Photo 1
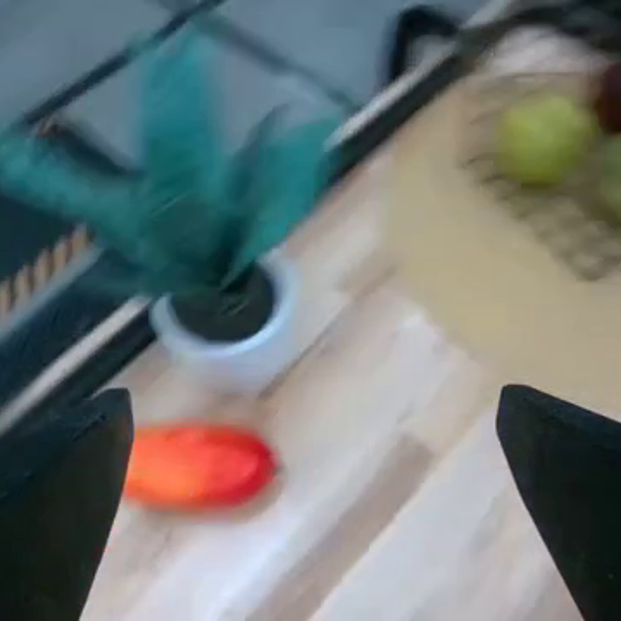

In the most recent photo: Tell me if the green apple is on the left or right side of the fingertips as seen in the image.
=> right
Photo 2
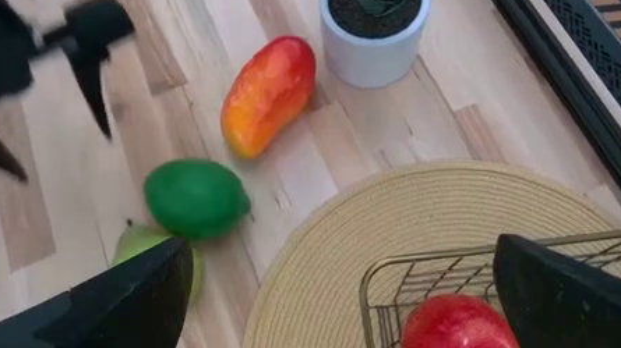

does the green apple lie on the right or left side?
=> left
